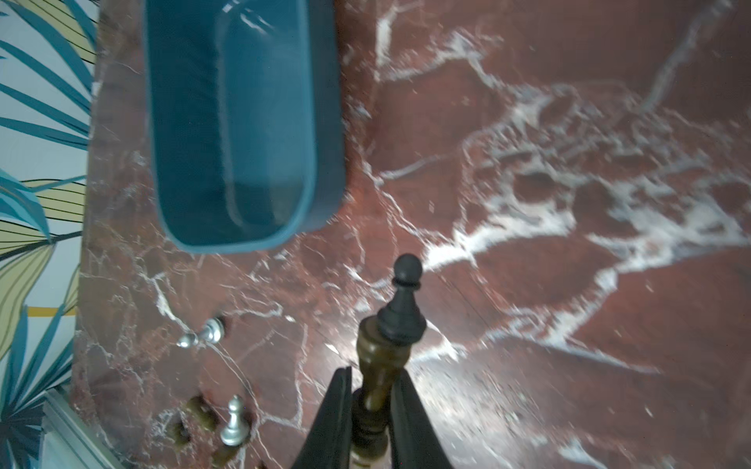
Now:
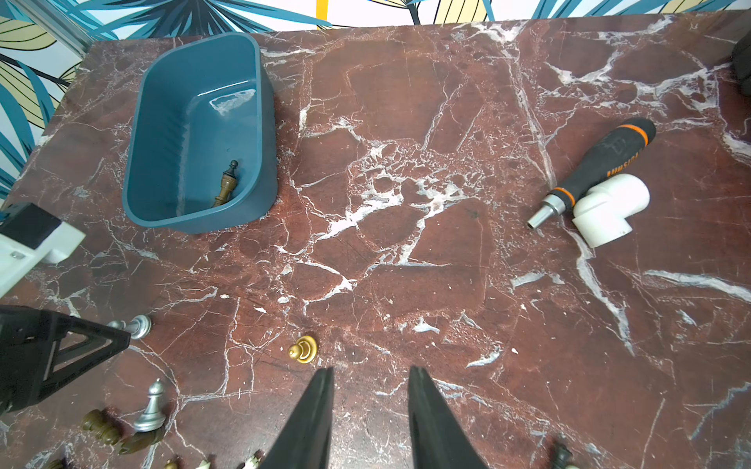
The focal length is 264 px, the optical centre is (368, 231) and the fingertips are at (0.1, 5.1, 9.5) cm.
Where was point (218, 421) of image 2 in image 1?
[296, 449]
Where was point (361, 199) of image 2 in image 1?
[485, 211]
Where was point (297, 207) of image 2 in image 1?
[375, 211]
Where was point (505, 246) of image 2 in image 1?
out of view
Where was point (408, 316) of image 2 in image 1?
[549, 428]
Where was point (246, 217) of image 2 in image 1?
[308, 228]
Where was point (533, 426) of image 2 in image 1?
out of view
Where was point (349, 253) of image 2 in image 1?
[457, 304]
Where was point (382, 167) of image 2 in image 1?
[536, 150]
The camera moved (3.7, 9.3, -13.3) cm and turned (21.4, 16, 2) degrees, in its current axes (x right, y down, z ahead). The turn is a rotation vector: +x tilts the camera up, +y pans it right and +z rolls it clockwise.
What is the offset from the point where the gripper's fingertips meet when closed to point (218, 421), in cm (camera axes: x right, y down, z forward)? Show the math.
In image 1: (296, 449)
Lens distortion: small
With the camera's turn undone = (296, 449) rotated by (-21.4, -16, -2) degrees = (139, 799)
Parallax in y = 799 − 421 = 378 px
Pixels from centre = 799 − 231 = 568 px
Depth = (focal length × move down − pixels from centre × move ahead) / parallax = (264 × 9.3 − 568 × (-13.3)) / 378 = (2455.2 − (-7554.4)) / 378 = 10009.6 / 378 = 26.5 cm
Right of the camera ≈ -15.0 cm
Down from the camera ≈ 17.9 cm
Offset = (right, down, depth) − fingertips = (-15.0, 17.9, 26.5) − (0.1, 5.1, 9.5) = (-15.1, 12.8, 17.0) cm
Is that point where the fingertips would close? no
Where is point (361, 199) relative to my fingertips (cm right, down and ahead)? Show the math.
In image 1: (485, 211)
Lens distortion: small
With the camera's turn undone = (485, 211) rotated by (-21.4, -16, -2) degrees = (408, 308)
Parallax in y = 308 − 199 = 109 px
Pixels from centre = 308 − 231 = 77 px
Depth = (focal length × move down − pixels from centre × move ahead) / parallax = (264 × 9.3 − 77 × (-13.3)) / 109 = (2455.2 − (-1024.1)) / 109 = 3479.3 / 109 = 31.9 cm
Right of the camera ≈ -0.8 cm
Down from the camera ≈ -3.6 cm
Offset = (right, down, depth) − fingertips = (-0.8, -3.6, 31.9) − (0.1, 5.1, 9.5) = (-0.9, -8.7, 22.4) cm
Is that point where the fingertips would close? no
